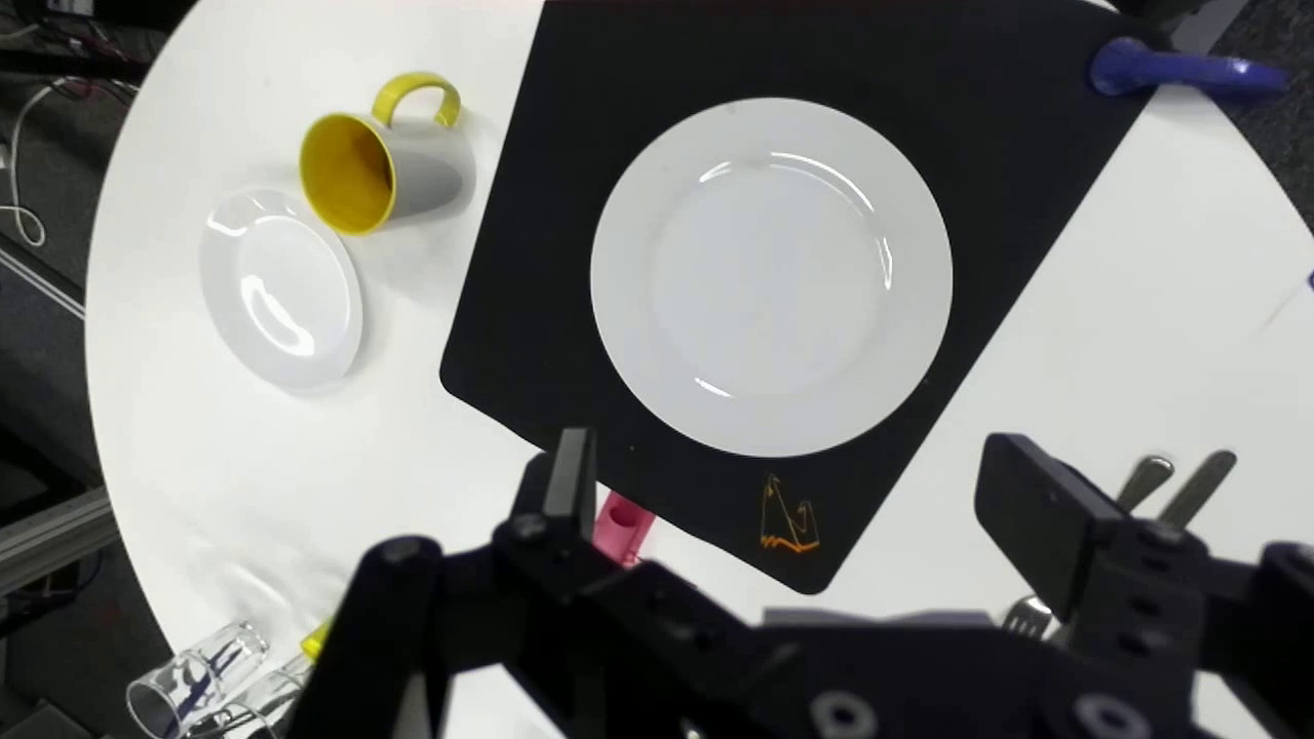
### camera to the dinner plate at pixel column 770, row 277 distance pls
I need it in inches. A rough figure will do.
19 inches

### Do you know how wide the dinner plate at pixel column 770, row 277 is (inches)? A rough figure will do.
9 inches

